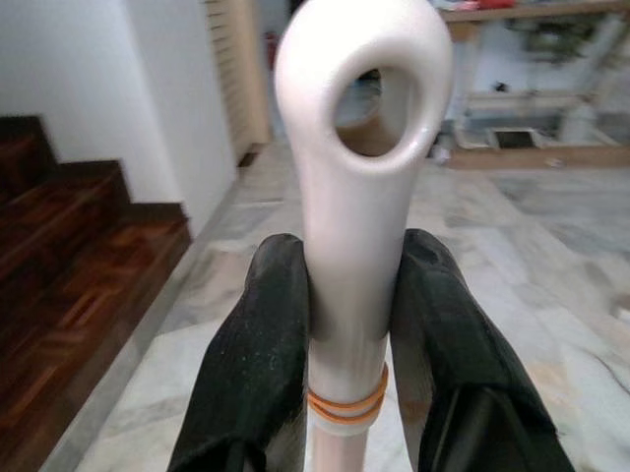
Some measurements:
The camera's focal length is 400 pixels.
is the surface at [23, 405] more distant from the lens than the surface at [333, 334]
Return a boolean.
true
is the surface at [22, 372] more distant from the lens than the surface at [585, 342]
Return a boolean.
false
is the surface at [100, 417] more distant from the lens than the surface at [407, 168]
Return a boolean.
true
